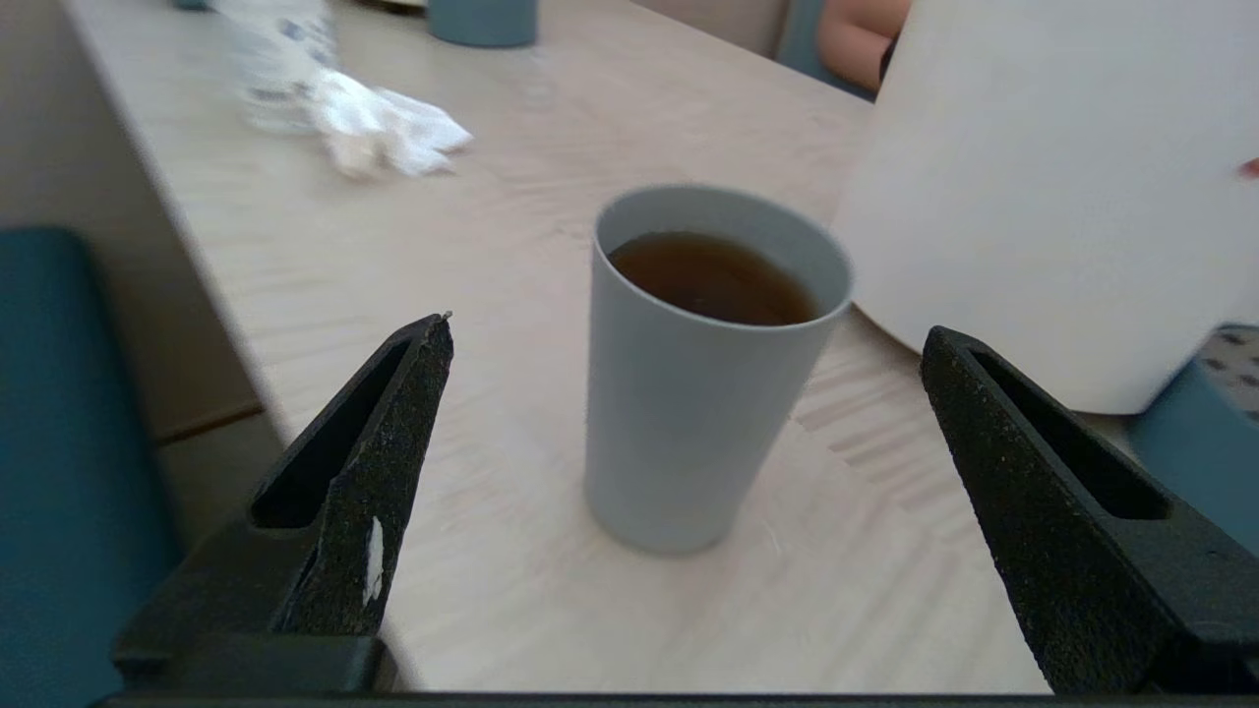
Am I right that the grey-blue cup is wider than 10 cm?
No
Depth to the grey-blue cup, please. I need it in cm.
18.0 cm
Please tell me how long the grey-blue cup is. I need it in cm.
13.4 cm
